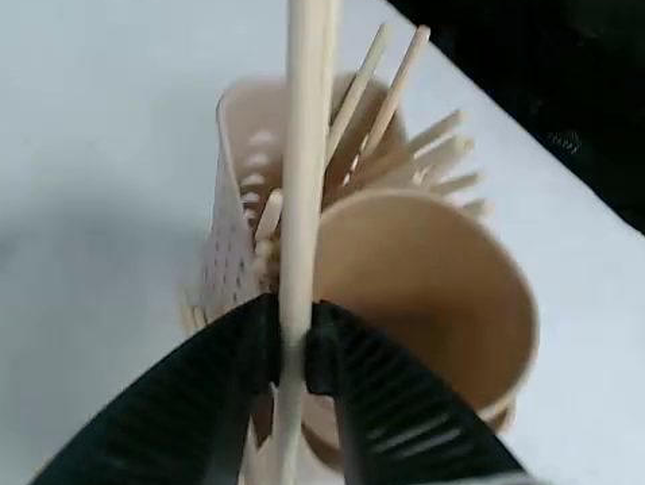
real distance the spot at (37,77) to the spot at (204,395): 38.0 cm
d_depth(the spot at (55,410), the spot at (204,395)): 21.8 cm
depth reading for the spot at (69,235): 36.8 cm
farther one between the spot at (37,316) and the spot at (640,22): the spot at (640,22)
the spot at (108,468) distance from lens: 8.6 cm
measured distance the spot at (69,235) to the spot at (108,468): 30.9 cm
